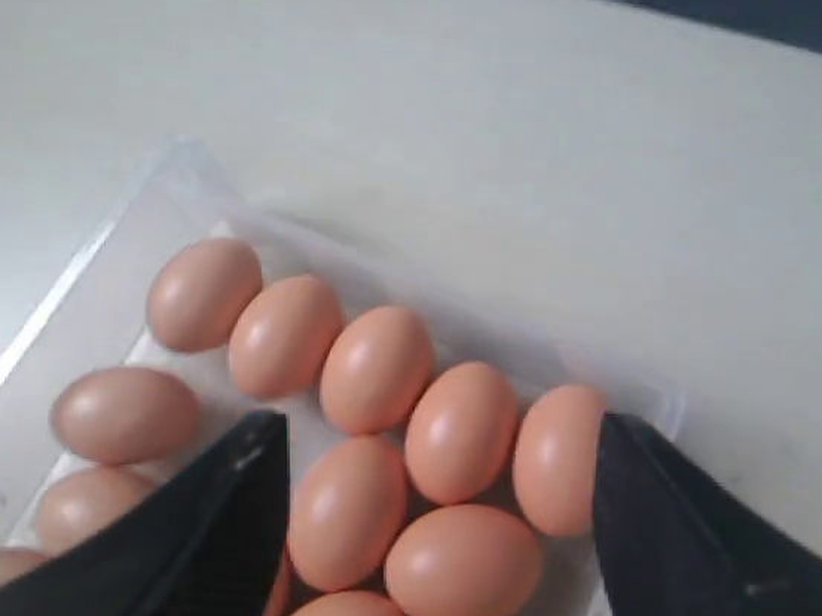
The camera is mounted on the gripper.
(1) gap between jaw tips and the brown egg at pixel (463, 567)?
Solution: The gap between the jaw tips and the brown egg at pixel (463, 567) is about 5.7 in.
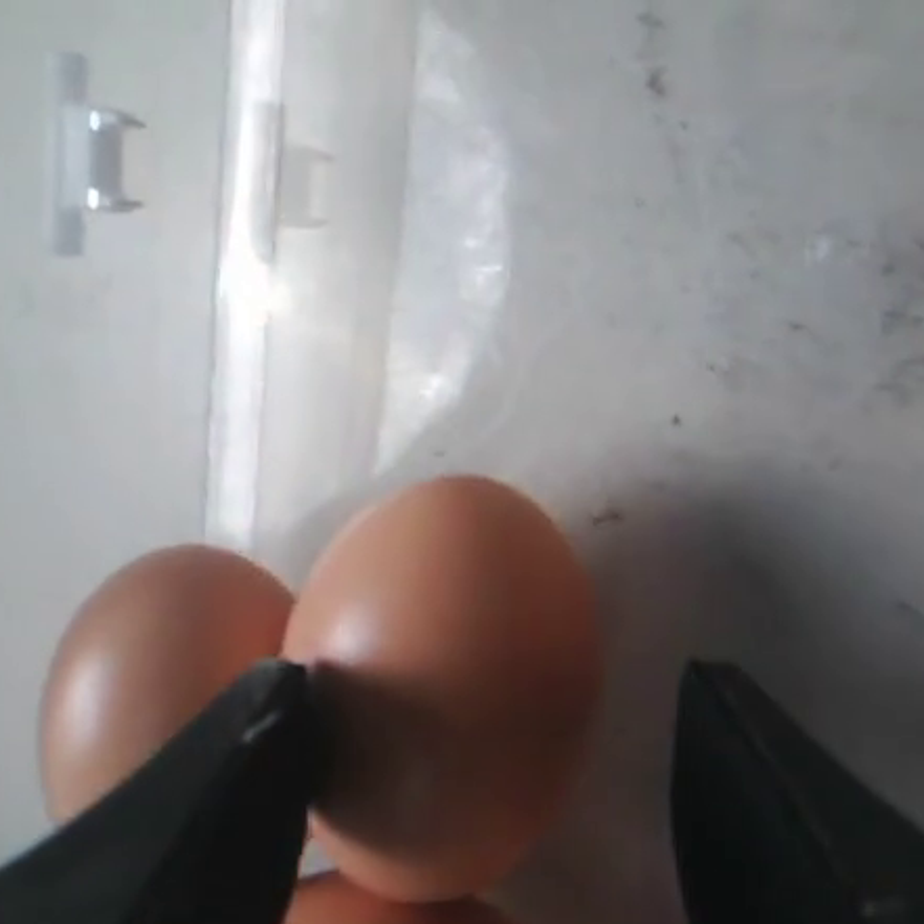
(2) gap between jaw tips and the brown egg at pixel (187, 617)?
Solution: The gap between the jaw tips and the brown egg at pixel (187, 617) is about 1.9 in.
